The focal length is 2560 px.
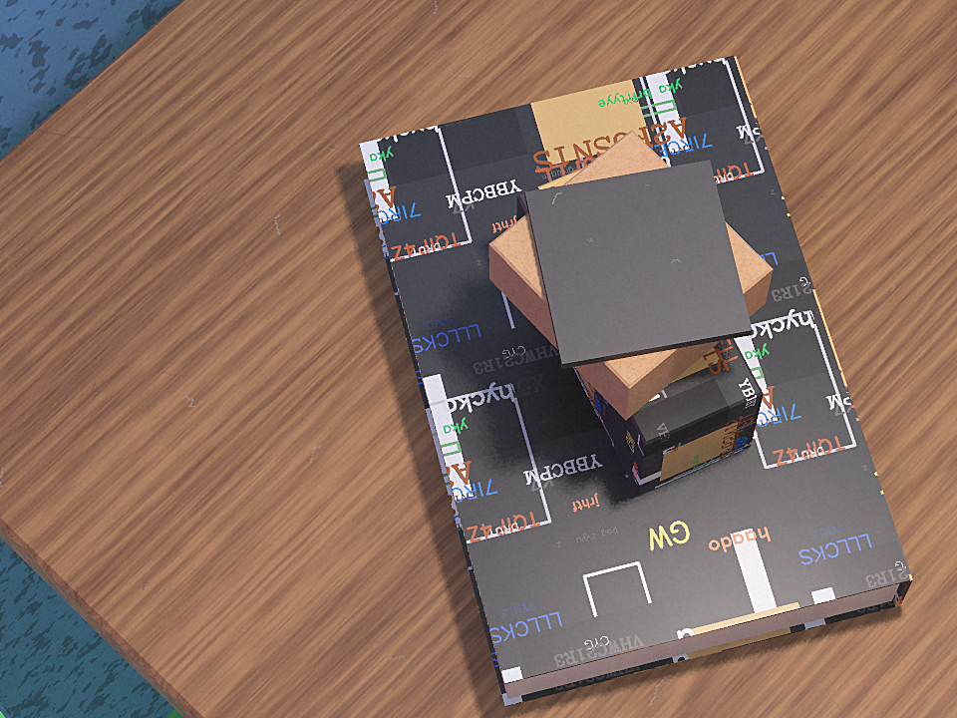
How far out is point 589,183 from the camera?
774 millimetres

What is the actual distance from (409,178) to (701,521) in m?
0.155

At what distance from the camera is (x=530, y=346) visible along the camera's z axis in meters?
0.840

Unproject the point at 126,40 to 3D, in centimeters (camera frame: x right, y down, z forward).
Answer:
(-14.6, -13.2, 105.9)

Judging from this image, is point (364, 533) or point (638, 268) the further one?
point (364, 533)

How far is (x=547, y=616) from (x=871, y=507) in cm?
11.0

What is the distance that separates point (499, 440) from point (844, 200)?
0.158 meters

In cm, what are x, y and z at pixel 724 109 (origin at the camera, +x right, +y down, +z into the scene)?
(8.4, -8.5, 87.2)

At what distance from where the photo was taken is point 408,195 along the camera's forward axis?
0.861 m

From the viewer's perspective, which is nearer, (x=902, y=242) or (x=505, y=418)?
(x=505, y=418)

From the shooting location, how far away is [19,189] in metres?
0.896

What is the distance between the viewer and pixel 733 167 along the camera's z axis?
86.4cm

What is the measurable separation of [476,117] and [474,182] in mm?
25

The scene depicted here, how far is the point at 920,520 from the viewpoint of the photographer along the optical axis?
84.5 centimetres

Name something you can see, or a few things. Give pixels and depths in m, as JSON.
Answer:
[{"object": "book", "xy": [544, 447], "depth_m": 0.826}]

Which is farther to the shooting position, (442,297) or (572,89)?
(572,89)

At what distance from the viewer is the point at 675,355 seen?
30.01 inches

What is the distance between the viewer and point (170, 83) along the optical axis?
0.911m
